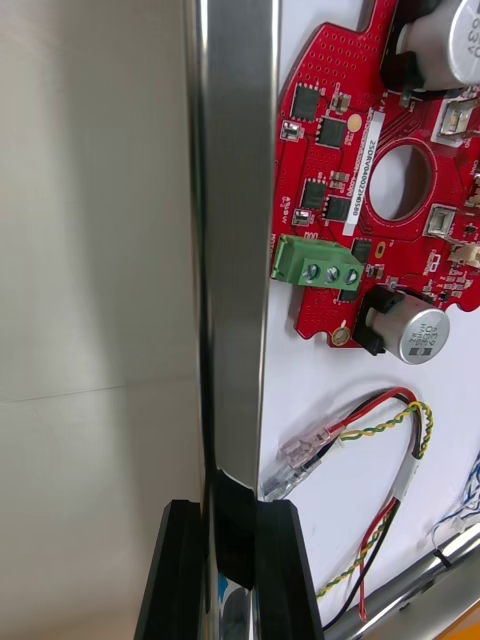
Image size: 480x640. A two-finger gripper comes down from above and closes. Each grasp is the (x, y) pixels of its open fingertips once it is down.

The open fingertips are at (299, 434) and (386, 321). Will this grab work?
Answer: No

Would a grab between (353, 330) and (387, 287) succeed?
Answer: No

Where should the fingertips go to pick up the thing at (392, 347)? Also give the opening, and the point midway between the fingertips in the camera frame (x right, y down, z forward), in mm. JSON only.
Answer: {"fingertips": [[323, 364], [420, 248]], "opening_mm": 55, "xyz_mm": [51, -4, 145]}

